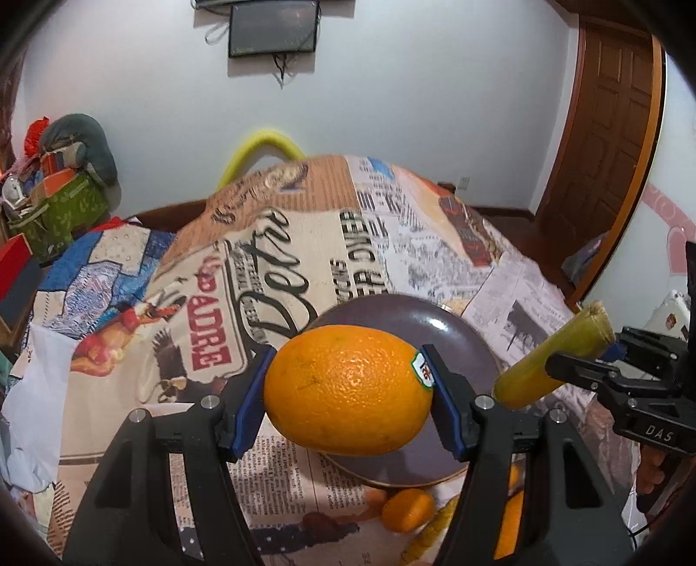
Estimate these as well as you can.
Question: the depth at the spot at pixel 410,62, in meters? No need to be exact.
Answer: 1.03m

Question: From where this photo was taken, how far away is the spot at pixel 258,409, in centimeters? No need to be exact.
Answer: 8cm

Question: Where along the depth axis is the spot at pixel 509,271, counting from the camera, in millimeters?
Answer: 386mm

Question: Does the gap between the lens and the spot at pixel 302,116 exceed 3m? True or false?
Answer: False

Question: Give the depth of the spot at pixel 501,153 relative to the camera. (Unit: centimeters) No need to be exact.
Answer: 153cm

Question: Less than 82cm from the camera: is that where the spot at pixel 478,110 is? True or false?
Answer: False

